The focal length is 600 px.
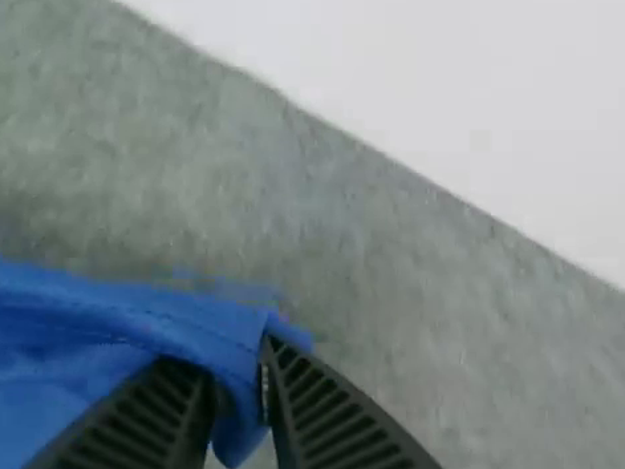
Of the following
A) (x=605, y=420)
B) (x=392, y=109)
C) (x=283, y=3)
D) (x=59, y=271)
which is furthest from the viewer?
(x=605, y=420)

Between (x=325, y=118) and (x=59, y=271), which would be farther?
(x=325, y=118)

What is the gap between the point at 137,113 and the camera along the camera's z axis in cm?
35.7

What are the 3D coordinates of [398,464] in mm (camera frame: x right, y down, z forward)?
(13, 34, 90)

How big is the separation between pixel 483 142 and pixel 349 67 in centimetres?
11.1

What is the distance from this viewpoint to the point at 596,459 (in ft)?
1.49

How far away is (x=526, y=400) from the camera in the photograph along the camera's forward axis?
43.7 centimetres

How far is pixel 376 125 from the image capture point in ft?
1.40

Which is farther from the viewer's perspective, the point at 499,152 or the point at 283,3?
the point at 499,152

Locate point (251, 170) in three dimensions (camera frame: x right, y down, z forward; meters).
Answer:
(-0.039, -0.041, 0.384)

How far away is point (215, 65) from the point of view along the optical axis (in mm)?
397

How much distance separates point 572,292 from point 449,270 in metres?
0.13

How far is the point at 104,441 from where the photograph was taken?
3.55 inches

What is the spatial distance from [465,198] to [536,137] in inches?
3.14

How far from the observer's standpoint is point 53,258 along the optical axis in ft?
1.01

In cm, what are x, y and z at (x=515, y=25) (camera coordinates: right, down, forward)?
(11.4, -11.7, 34.2)

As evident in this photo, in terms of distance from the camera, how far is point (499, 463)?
16.05 inches

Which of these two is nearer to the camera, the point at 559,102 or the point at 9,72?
the point at 9,72

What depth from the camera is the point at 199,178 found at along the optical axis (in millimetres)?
364

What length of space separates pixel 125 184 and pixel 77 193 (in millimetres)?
27

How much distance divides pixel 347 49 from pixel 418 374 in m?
0.21

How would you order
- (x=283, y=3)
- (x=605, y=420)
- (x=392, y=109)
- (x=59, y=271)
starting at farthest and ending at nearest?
(x=605, y=420), (x=392, y=109), (x=283, y=3), (x=59, y=271)

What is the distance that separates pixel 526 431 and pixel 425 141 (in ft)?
0.71
